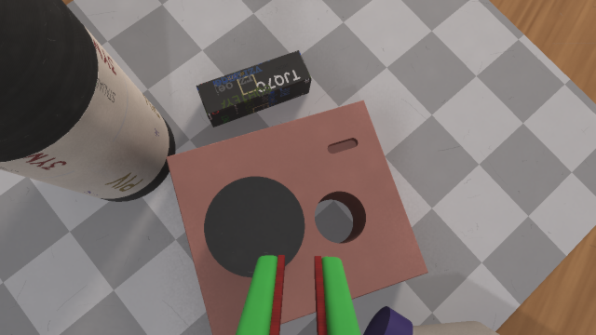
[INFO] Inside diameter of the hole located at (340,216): 0.028m
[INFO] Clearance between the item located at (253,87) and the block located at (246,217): 0.021m
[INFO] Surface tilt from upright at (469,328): 10 deg
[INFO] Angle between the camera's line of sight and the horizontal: 77 deg
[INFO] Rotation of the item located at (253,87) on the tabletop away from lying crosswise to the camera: 22 deg
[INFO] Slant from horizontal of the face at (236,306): 0 deg
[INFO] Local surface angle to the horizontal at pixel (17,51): 62 deg
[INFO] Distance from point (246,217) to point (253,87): 0.098m
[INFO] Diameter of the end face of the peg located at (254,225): 0.042m
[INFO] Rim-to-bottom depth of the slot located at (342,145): 0.005m
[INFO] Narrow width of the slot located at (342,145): 0.006m
